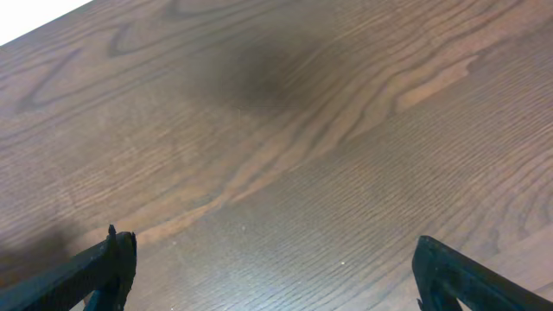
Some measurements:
Q1. Distance of pixel (x=236, y=77) from the lens? Use cm. A rough figure will do.
A1. Approximately 35 cm.

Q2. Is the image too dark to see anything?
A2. No, it is lit well enough to see clearly.

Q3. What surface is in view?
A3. A brown wood-grain surface.

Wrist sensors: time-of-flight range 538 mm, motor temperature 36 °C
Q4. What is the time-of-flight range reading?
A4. The time-of-flight range reads 538 mm.

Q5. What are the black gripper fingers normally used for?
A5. They are used for grasping and holding objects.

